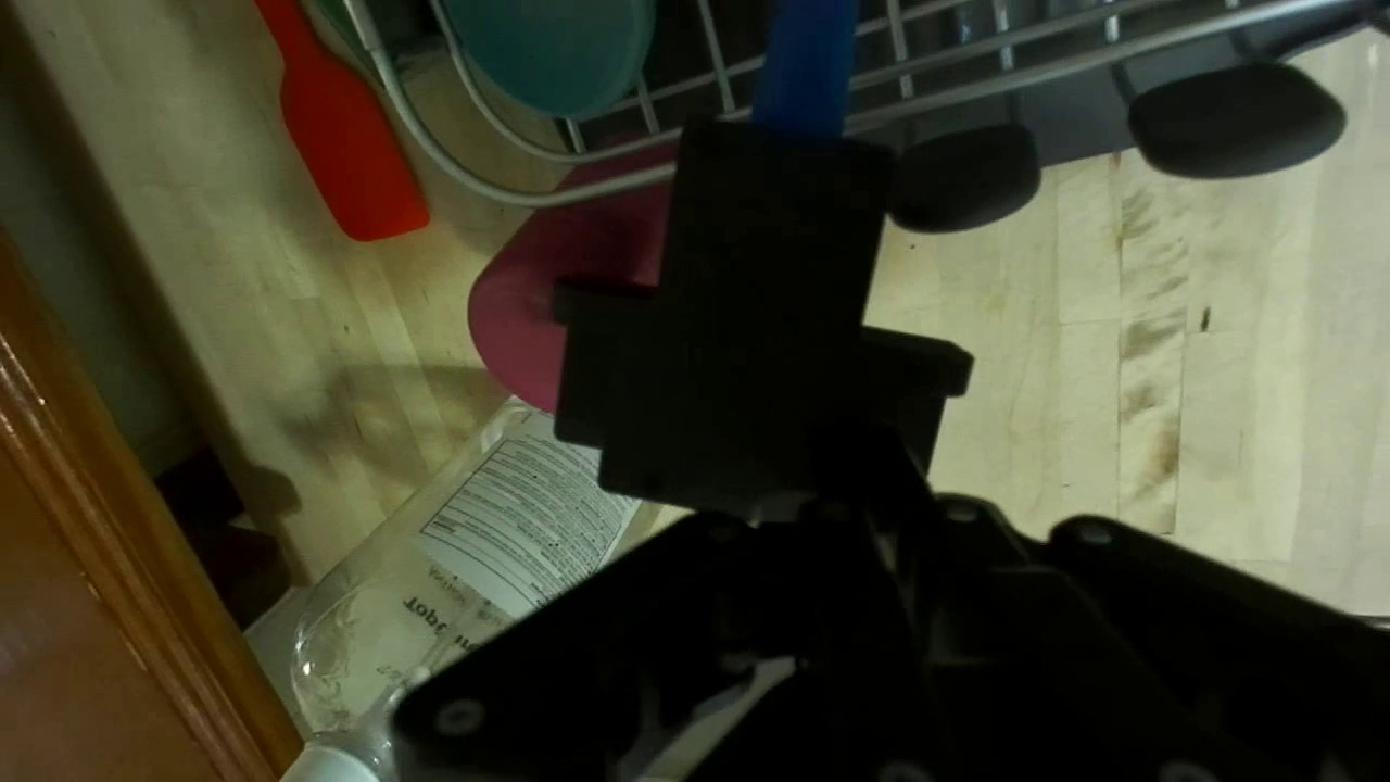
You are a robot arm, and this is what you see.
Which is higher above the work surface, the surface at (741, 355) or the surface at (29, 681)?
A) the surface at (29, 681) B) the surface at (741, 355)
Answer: B) the surface at (741, 355)
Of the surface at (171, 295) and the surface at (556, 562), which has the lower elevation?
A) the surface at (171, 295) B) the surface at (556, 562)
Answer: A) the surface at (171, 295)
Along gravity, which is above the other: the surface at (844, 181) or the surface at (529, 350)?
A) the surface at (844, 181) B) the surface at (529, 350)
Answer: A) the surface at (844, 181)
